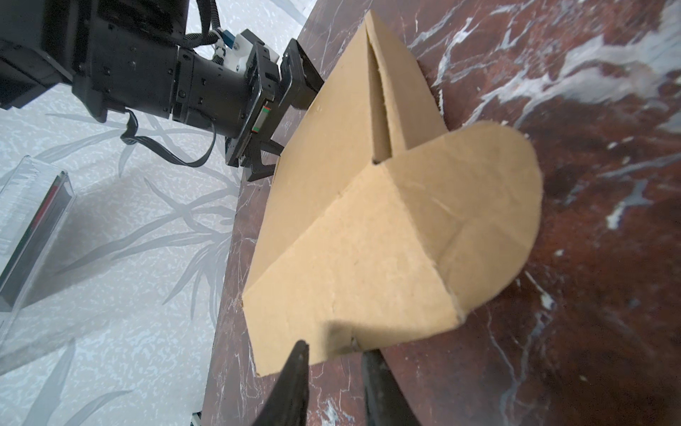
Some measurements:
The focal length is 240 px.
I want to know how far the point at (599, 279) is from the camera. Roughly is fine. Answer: ~86 millimeters
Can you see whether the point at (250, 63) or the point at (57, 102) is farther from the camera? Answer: the point at (57, 102)
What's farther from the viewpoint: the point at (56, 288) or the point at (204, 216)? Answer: the point at (204, 216)
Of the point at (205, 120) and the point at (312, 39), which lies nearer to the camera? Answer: the point at (205, 120)
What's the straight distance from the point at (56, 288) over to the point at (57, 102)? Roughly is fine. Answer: ~408 millimeters
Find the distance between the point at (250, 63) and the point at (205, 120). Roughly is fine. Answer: ~67 millimeters
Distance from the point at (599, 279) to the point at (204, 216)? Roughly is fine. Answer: ~746 millimeters
